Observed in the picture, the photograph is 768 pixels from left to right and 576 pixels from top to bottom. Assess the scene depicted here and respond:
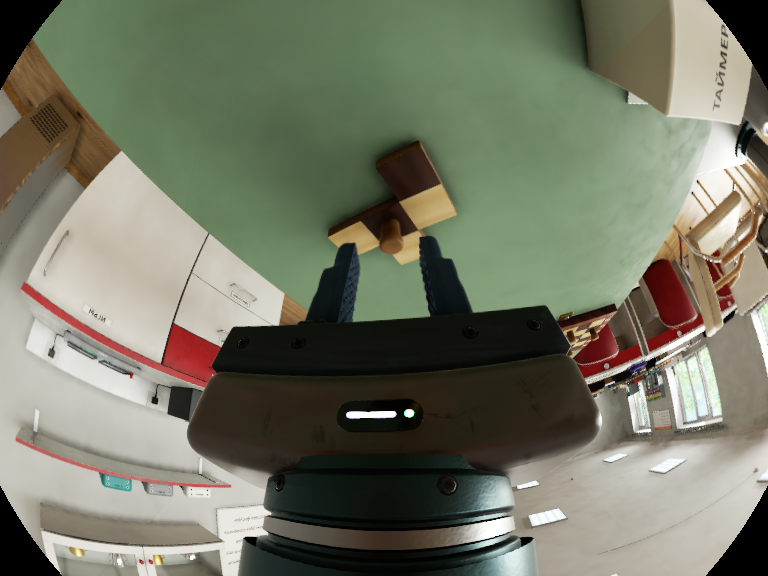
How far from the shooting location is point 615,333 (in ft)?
6.126

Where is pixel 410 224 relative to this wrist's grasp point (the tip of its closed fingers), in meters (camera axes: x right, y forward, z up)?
(0.015, 0.014, 0.022)

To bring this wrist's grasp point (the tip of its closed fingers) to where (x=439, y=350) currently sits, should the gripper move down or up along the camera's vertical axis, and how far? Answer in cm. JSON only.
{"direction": "down", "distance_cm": 3.9}

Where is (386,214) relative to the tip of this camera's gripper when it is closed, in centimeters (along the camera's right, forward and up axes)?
(-0.1, 0.6, 2.7)

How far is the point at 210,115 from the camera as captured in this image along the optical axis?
102 mm

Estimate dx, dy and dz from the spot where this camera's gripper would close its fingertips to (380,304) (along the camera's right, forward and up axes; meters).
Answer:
(-0.007, 0.127, -0.040)

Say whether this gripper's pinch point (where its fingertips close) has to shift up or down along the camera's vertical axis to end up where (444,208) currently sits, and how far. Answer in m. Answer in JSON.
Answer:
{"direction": "up", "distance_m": 0.031}

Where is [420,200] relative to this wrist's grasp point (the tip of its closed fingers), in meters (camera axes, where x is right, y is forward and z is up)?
(0.020, -0.004, 0.034)

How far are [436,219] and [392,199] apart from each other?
33 mm

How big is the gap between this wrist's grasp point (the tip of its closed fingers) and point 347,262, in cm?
3.4

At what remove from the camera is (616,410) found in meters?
5.787

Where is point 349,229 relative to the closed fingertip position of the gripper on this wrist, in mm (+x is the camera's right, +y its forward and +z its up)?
(-27, 17, 19)

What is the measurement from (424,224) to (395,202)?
2.8 cm

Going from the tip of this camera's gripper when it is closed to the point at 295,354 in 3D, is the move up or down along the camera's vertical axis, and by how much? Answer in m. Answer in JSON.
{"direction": "down", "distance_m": 0.041}

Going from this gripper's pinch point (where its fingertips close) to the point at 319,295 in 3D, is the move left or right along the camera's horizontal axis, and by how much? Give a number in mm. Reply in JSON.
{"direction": "left", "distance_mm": 32}

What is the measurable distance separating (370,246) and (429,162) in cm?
8.1

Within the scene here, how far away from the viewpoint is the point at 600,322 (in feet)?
1.147

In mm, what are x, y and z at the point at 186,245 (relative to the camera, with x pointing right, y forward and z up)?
(-849, 884, 183)

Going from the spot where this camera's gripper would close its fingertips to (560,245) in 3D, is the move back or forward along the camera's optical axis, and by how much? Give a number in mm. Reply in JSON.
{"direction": "forward", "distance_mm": 44}

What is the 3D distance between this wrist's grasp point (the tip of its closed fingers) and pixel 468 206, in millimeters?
69
